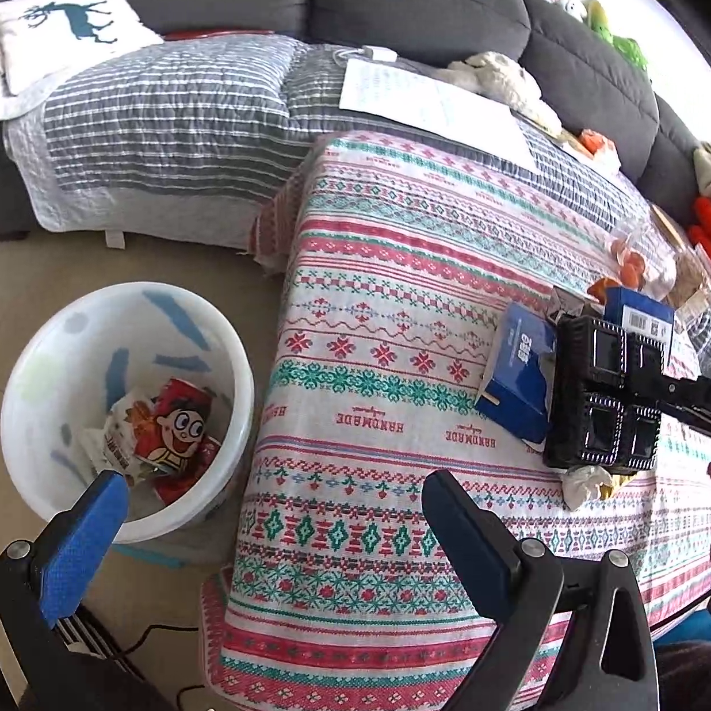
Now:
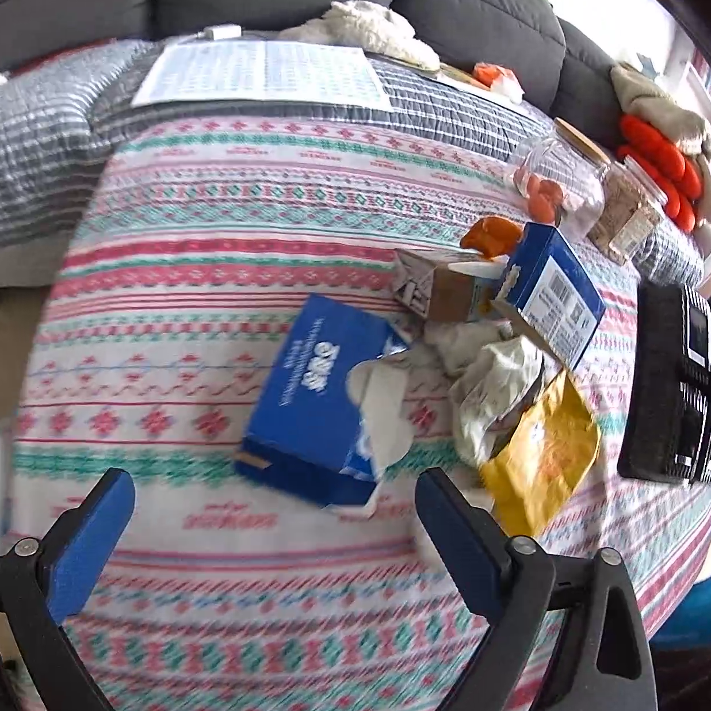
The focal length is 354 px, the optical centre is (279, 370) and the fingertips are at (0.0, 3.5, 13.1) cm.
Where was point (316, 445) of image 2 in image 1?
[527, 395]
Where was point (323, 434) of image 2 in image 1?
[529, 390]
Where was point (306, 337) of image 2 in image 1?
[515, 328]
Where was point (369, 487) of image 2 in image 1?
[544, 432]
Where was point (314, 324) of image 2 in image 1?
[518, 321]
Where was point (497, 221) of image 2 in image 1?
[610, 280]
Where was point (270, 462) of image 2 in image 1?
[499, 402]
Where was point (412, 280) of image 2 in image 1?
[563, 309]
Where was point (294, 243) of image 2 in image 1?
[487, 263]
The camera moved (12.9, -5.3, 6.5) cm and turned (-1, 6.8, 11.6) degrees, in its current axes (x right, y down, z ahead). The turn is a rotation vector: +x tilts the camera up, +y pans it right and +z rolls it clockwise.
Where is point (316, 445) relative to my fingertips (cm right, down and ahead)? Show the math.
Same point in image 1: (527, 395)
Lens distortion: too large to triangulate
Depth by eye: about 15.3 cm
Right of the camera = (x - centre x) * depth / focal length = (316 - 279) * 15.3 / 354 = 1.6 cm
Down from the camera = (y - centre y) * depth / focal length = (445 - 370) * 15.3 / 354 = 3.2 cm
From the fingertips = (right, down, depth) - fingertips = (1.6, 3.2, 15.3) - (0.0, 3.5, 13.1) = (1.6, -0.3, 2.2) cm
Between the fingers? no
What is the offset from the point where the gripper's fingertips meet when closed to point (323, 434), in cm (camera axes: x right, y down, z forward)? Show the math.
Same point in image 1: (529, 390)
Lens distortion: too large to triangulate
Depth by eye: about 15.7 cm
Right of the camera = (x - centre x) * depth / focal length = (323 - 279) * 15.7 / 354 = 2.0 cm
Down from the camera = (y - centre y) * depth / focal length = (434 - 370) * 15.7 / 354 = 2.8 cm
From the fingertips = (right, down, depth) - fingertips = (2.0, 2.8, 15.7) - (0.0, 3.5, 13.1) = (2.0, -0.7, 2.6) cm
Between the fingers? no
